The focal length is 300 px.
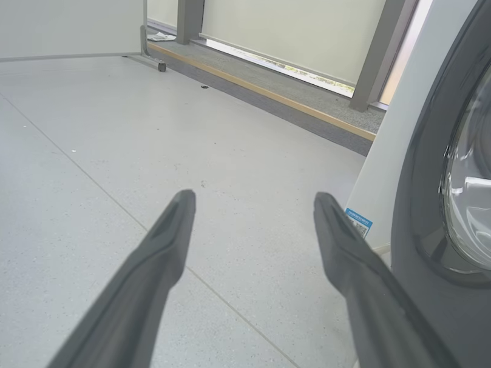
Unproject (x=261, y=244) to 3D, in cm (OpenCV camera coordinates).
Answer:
(4.0, 15.3, 78.5)

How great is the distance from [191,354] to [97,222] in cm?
39.6

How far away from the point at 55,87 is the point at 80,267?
1.150 m

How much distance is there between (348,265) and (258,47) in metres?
1.943

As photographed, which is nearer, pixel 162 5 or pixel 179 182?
pixel 179 182

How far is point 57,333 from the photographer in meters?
0.531

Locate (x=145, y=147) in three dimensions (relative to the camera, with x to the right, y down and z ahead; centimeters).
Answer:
(-35.7, -13.1, 109.2)

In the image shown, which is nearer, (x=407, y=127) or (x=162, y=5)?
(x=407, y=127)

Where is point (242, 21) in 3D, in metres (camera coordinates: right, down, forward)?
(-0.022, -1.004, 1.802)

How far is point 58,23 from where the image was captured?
57.68 inches

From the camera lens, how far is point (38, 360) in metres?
0.493

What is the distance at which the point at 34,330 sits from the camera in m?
0.529

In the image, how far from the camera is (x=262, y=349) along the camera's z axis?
56.6 cm

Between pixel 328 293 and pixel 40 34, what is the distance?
5.606 feet

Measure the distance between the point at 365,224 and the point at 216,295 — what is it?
36.3cm

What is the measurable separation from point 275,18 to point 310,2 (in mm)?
236

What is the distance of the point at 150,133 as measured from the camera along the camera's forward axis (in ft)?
3.893

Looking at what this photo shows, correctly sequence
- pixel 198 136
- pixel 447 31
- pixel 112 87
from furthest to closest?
pixel 112 87, pixel 198 136, pixel 447 31

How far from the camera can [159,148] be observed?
110.1 centimetres

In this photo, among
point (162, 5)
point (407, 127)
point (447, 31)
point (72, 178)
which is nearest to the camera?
point (447, 31)

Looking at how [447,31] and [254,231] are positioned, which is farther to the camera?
[254,231]

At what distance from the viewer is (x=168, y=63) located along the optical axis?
1892mm

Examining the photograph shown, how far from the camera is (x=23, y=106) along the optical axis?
1209 millimetres
